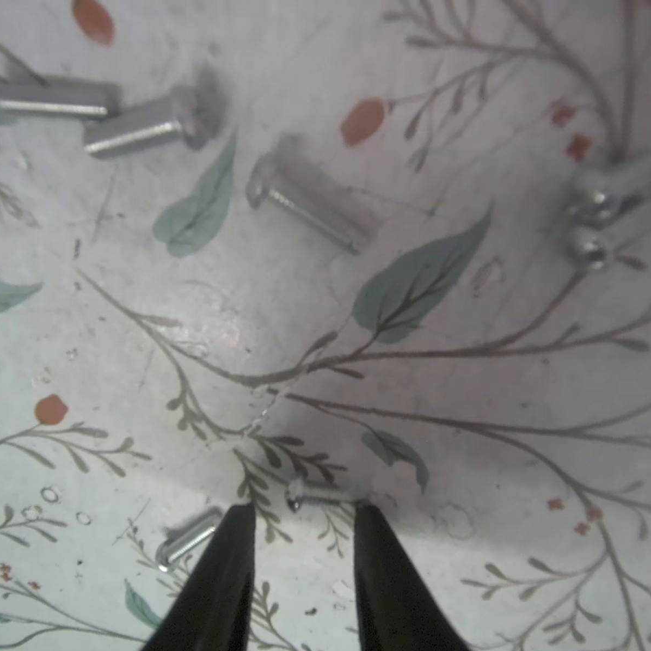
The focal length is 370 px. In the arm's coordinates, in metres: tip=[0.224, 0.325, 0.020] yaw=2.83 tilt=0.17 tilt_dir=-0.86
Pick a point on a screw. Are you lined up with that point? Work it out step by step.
Screw: at (7, 98)
Where the gripper would land: (308, 503)
Offset right in the picture ~ -0.057 m
Offset up in the picture ~ 0.093 m
Picture right, in the arm's axes = (cos(yaw), sin(yaw)) = (cos(2.83), sin(2.83)) = (-0.952, 0.307)
Picture up, in the arm's axes = (-sin(yaw), cos(yaw)) = (-0.307, -0.952)
Move = offset right * picture right + offset up * picture up = -0.057 * (-0.952, 0.307) + 0.093 * (-0.307, -0.952) = (0.026, -0.106) m
Goal = tip + move = (0.224, 0.325) + (0.026, -0.106) = (0.250, 0.219) m
Length of the move = sqrt(0.026**2 + (-0.106)**2) = 0.109 m
Lined up (within 0.02 m)? 0.109 >= 0.02, so no
